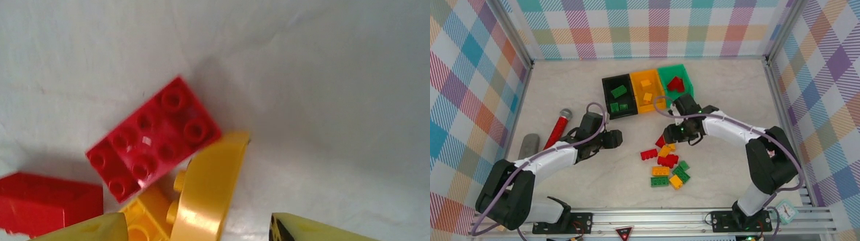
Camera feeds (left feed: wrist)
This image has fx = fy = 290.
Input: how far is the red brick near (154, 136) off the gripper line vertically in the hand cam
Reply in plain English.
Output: Go 0.9 centimeters up.
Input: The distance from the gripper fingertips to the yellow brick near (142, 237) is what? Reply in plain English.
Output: It's 5.6 centimeters.
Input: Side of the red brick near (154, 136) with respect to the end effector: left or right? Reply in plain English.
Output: From what I can see, left.
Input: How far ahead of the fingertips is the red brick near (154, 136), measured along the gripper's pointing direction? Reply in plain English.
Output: 4.4 centimeters forward.
